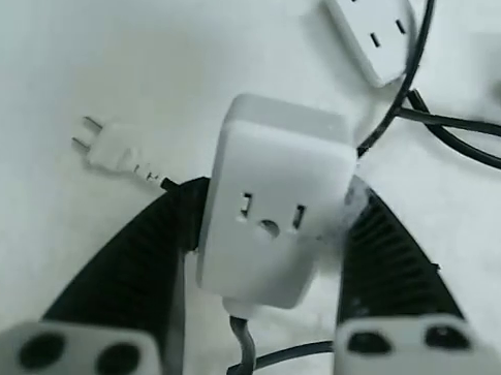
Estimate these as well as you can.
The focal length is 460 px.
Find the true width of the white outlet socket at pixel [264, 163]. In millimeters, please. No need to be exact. Around 35 millimeters.
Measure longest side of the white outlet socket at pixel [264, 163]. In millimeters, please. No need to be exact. Around 54 millimeters.
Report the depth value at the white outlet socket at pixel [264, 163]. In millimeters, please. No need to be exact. Around 109 millimeters.
